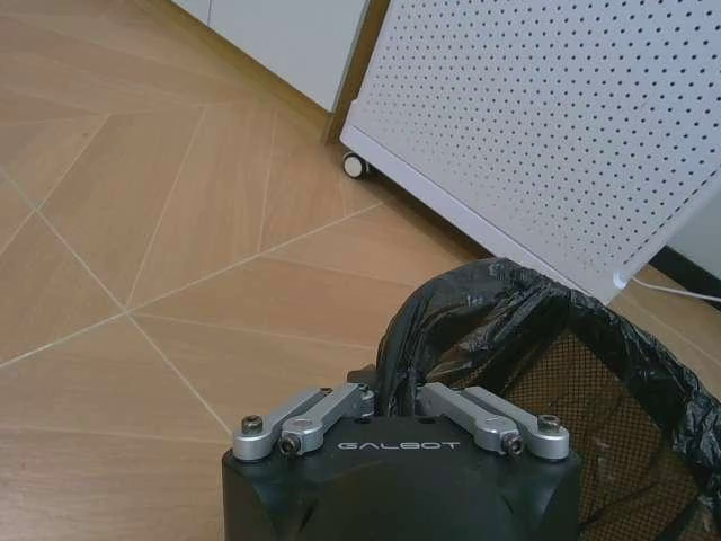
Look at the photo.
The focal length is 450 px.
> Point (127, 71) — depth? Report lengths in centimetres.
88.5 cm
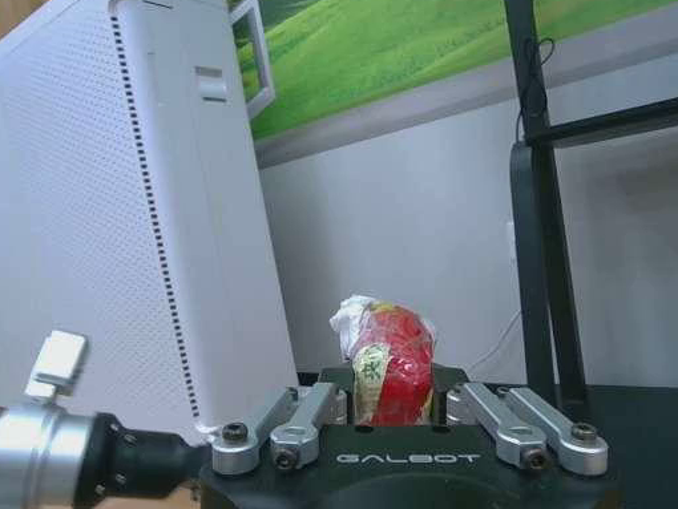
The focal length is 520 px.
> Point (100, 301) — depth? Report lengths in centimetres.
119.0 cm
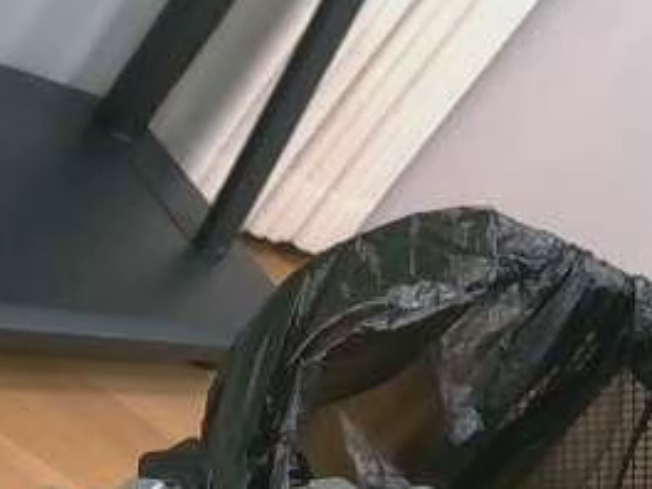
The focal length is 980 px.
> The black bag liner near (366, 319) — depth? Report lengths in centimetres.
23.8 cm
